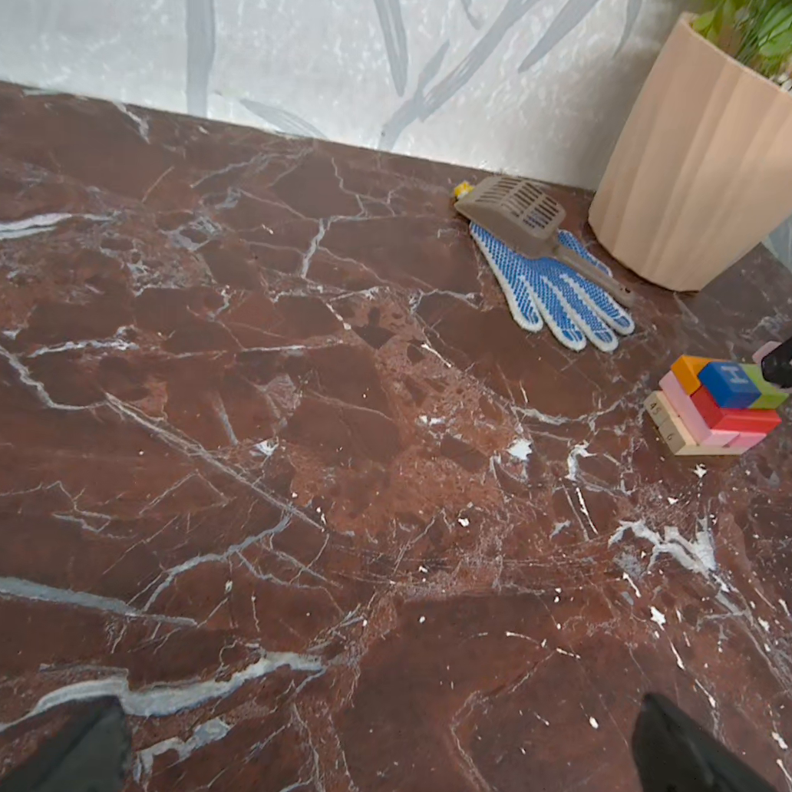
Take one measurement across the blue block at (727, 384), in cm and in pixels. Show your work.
Actual size ≈ 3.9 cm
Edge pixels: (710, 363), (747, 407)
Size in the image = √((747 − 710)² + (407 − 363)²) = 57 px
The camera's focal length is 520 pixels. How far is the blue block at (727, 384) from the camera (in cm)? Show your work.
Depth = focal length × actual size / size in the image = 520 × 3.9 / 57 = 35.6 cm
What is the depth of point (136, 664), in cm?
21.8
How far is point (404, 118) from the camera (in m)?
0.577
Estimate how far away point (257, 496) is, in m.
0.280
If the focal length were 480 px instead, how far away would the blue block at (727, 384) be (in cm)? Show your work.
Depth = focal length × actual size / size in the image = 480 × 3.9 / 57 = 32.8 cm
